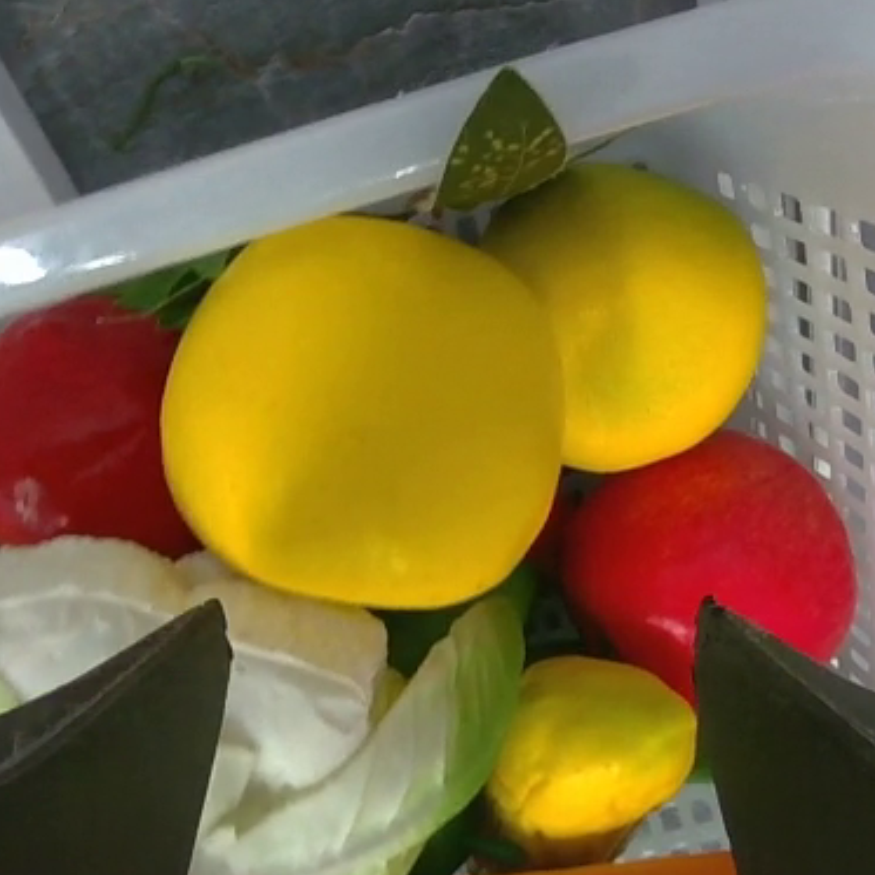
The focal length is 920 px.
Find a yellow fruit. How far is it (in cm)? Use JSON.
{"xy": [362, 407], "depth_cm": 15.2}
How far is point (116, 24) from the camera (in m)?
0.253
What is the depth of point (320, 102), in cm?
26.2
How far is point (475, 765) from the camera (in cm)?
19.6
